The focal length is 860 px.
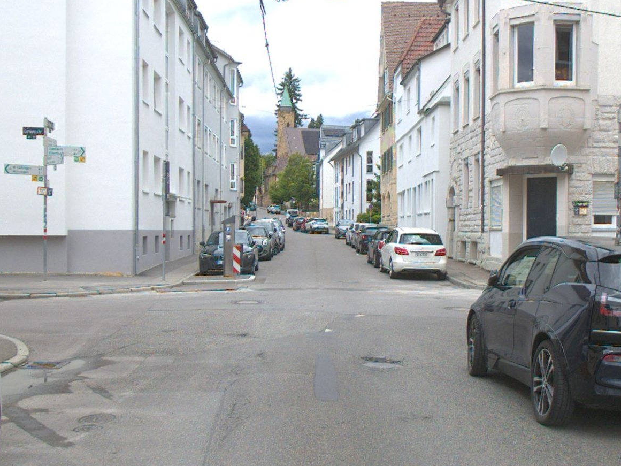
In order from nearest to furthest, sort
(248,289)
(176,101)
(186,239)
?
(248,289)
(176,101)
(186,239)

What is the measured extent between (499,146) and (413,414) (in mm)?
21187

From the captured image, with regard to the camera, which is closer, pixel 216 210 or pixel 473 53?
pixel 473 53

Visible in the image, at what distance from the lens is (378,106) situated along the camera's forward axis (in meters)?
72.4

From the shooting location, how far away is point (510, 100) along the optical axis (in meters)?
25.1

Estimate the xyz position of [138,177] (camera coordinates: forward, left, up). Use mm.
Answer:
(26628, 5278, 1632)

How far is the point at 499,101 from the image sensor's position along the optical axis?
2567 centimetres

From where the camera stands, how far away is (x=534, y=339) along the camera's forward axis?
7.96 m

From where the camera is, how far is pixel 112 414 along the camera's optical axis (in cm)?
765

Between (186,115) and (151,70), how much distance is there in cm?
851

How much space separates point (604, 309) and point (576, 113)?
61.8 ft

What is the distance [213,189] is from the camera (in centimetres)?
4883

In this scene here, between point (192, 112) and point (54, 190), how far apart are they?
46.6ft

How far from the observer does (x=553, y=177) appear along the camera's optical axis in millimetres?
25717

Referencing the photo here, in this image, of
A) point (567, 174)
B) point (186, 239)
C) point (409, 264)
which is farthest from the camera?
point (186, 239)

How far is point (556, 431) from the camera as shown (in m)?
7.05

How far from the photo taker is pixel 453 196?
36622 millimetres

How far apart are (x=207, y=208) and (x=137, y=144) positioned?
2067cm

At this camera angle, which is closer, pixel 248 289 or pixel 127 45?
pixel 248 289

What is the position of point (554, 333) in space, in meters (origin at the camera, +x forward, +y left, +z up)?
(7.45, -2.11, -0.82)

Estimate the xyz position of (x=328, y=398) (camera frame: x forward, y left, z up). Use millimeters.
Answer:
(8182, -168, -1497)

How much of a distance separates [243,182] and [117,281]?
48.7 metres

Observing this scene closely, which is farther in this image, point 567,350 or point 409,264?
point 409,264
